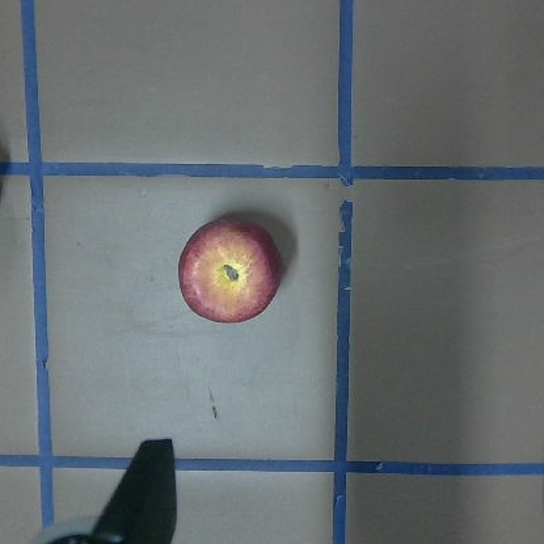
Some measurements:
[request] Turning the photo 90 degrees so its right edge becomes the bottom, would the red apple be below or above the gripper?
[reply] Above
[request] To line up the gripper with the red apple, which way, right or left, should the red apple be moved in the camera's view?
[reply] Right
